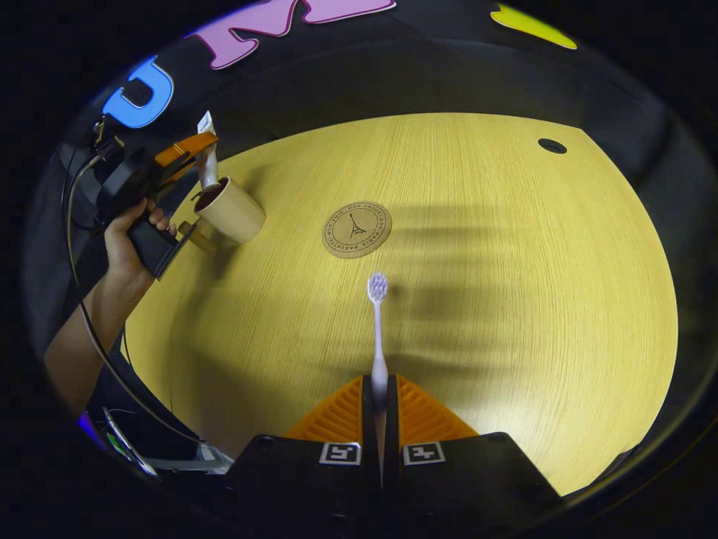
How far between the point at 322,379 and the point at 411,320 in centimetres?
11.5

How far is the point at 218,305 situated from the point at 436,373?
1.054ft

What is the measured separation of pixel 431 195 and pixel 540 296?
0.650 feet

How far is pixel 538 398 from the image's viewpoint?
0.146m

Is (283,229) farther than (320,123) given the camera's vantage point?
No

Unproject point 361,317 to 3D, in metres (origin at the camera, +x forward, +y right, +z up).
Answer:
(0.246, 0.003, -0.057)

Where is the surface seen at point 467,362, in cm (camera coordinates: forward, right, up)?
(18.9, 9.9, -9.7)

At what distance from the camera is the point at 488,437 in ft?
0.192

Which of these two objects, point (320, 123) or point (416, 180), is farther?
point (320, 123)

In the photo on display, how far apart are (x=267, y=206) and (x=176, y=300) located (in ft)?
0.929

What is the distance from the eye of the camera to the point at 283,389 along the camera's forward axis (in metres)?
0.232

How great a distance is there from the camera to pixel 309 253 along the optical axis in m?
0.312

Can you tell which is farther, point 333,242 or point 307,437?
point 333,242

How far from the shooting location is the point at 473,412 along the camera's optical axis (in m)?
0.164

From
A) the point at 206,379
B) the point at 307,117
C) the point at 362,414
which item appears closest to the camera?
the point at 362,414

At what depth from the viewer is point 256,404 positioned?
23.2 centimetres

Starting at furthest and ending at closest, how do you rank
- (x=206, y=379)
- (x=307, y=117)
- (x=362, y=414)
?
1. (x=307, y=117)
2. (x=206, y=379)
3. (x=362, y=414)

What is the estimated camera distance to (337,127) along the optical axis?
1.576 ft

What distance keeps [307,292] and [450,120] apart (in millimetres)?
463

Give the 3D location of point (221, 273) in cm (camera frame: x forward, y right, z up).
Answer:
(35.8, -23.2, -0.6)

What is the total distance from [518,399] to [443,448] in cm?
16.4

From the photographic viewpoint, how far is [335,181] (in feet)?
1.216

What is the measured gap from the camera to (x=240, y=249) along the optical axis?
14.46 inches
